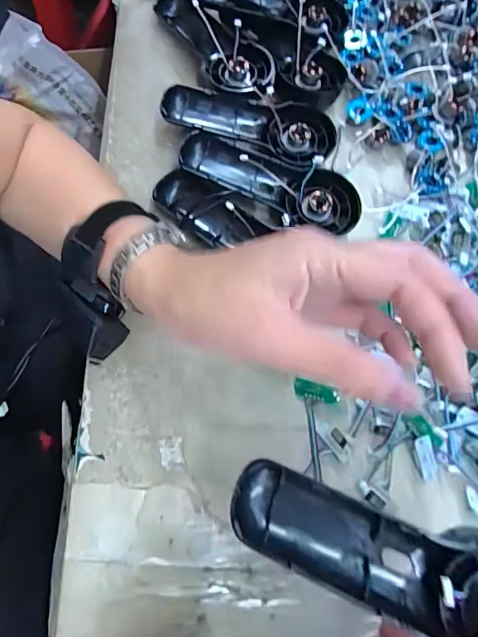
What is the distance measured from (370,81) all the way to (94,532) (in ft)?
1.393

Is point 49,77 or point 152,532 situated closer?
point 152,532

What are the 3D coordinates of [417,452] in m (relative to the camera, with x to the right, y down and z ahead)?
(0.113, 0.079, 0.364)

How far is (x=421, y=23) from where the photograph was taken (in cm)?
40.3

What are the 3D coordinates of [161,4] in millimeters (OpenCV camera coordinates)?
(-76, -316, 370)

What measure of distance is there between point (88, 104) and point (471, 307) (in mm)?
734

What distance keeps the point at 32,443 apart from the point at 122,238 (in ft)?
0.850

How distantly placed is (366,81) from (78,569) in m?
0.443

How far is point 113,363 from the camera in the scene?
1.109ft

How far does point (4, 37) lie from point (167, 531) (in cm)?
77.2

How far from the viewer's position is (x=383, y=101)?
1.318ft

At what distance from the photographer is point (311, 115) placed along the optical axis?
0.372m

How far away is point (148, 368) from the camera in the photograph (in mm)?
345

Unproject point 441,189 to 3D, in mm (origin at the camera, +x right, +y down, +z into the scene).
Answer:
(167, -119, 399)

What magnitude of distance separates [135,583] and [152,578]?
0.011m

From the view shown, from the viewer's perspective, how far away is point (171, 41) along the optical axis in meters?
0.378

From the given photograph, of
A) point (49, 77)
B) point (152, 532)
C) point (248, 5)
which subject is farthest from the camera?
point (49, 77)

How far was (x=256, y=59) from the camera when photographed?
36.9 cm

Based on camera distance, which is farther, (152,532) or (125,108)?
(125,108)

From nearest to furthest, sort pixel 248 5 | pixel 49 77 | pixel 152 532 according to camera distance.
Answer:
pixel 152 532 → pixel 248 5 → pixel 49 77

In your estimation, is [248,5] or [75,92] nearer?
[248,5]

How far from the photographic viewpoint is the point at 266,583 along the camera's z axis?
34.0 centimetres

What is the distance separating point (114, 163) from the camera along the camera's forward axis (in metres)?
0.355
